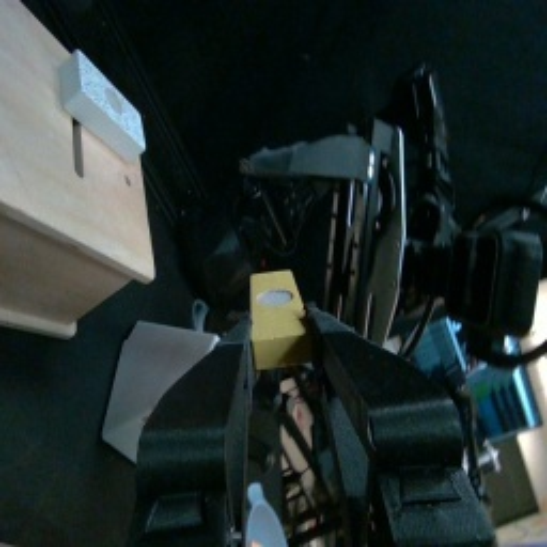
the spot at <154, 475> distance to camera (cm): 7
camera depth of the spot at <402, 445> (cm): 7
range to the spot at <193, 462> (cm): 7
